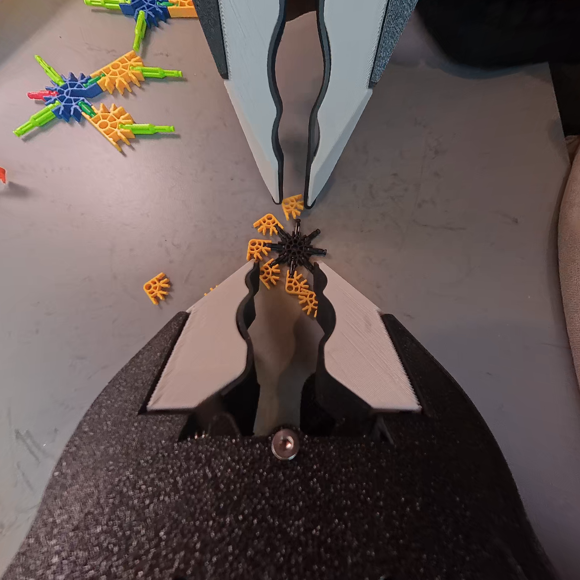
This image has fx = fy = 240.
Between point [182, 13] and the black star-shaped hub at [294, 248], the object deeper in the scene is point [182, 13].
Between point [138, 37] and point [74, 290], the one that comes first in depth is point [74, 290].
The range from the camera to the table at [483, 220] is 169 mm.
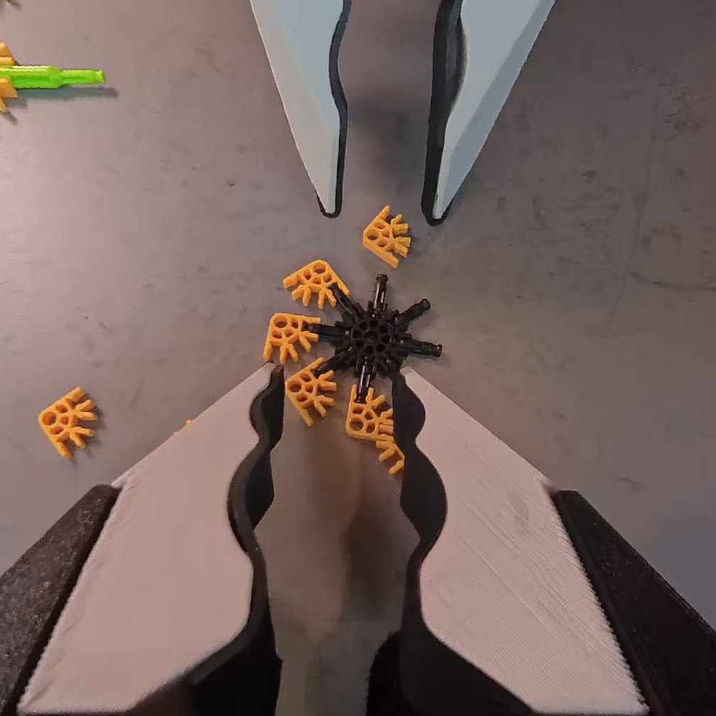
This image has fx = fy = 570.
Between point [414, 633] and the grey table at [697, 271], the object deeper in the scene is the grey table at [697, 271].
Between the black star-shaped hub at [373, 341] and point [491, 566], the one that comes first in depth is point [491, 566].
The range from the camera to point [517, 103] is 209 mm.
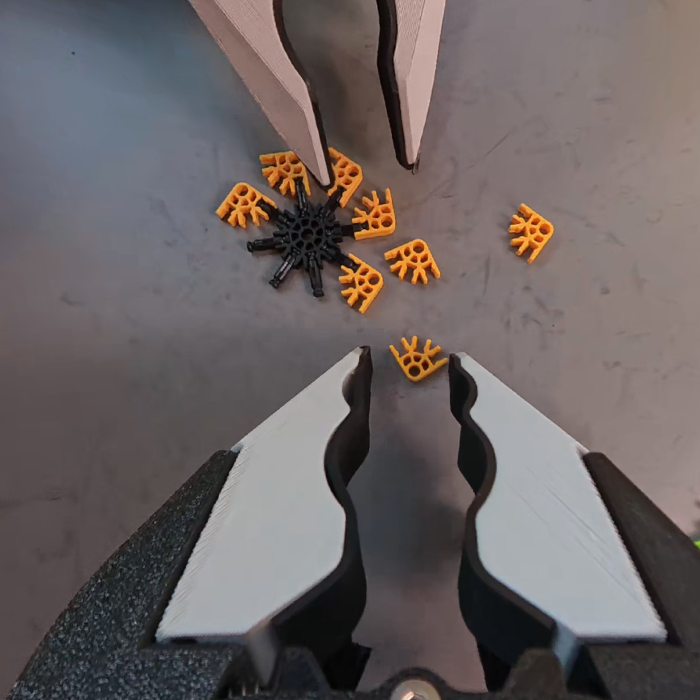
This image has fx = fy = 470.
Between point [46, 306] and point [592, 345], the object deeper in the scene is point [46, 306].
Between point [151, 339] and point [49, 55], the one that comes first in depth is point [151, 339].
The range from the camera to the grey table at [642, 104] is 165 mm.
